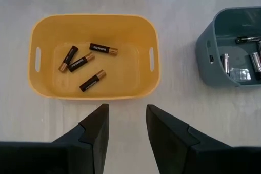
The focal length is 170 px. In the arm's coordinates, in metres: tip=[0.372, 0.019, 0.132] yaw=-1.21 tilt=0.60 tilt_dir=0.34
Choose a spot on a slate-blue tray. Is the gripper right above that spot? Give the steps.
Slate-blue tray: pixel (203, 54)
Going straight down, the gripper lands at: (114, 119)
Gap right in the picture ~ 0.130 m
Gap up in the picture ~ 0.090 m
Picture right, in the arm's axes = (cos(yaw), sin(yaw)) = (cos(-1.21), sin(-1.21)) = (0.353, -0.936)
Picture up, in the arm's axes = (-sin(yaw), cos(yaw)) = (0.936, 0.353)
Move = gap right * picture right + gap up * picture up = 0.130 * (0.353, -0.936) + 0.090 * (0.936, 0.353) = (0.130, -0.090) m
Target = tip + move = (0.372, 0.019) + (0.130, -0.090) = (0.502, -0.071) m
Distance to move = sqrt(0.130**2 + (-0.090)**2) = 0.158 m
Lined up (within 0.02 m)? 0.158 >= 0.02, so no
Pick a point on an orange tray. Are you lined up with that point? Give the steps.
Orange tray: pixel (93, 20)
Going straight down, the gripper lands at: (114, 119)
Gap right in the picture ~ -0.026 m
Gap up in the picture ~ 0.124 m
Picture right, in the arm's axes = (cos(yaw), sin(yaw)) = (cos(-1.21), sin(-1.21)) = (0.353, -0.936)
Picture up, in the arm's axes = (-sin(yaw), cos(yaw)) = (0.936, 0.353)
Move = gap right * picture right + gap up * picture up = -0.026 * (0.353, -0.936) + 0.124 * (0.936, 0.353) = (0.107, 0.068) m
Target = tip + move = (0.372, 0.019) + (0.107, 0.068) = (0.479, 0.087) m
Distance to move = sqrt(0.107**2 + 0.068**2) = 0.127 m
Lined up (within 0.02 m)? 0.127 >= 0.02, so no
